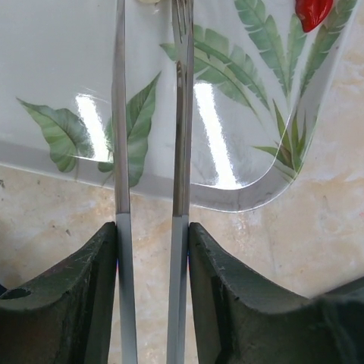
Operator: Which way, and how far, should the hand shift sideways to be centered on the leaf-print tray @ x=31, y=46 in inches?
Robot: Left 3.0 inches.
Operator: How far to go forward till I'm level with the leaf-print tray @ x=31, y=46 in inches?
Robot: About 4.4 inches.
